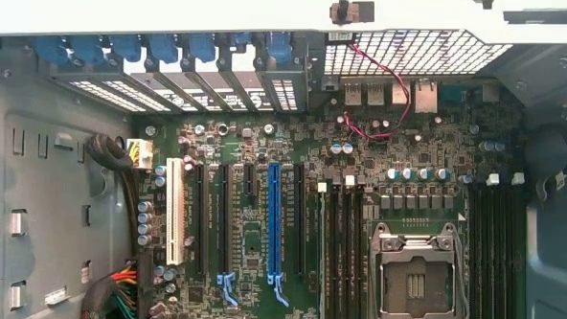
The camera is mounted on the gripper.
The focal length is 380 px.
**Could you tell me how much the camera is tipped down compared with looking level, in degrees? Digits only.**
80

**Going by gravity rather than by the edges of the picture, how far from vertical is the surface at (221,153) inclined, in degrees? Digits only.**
87

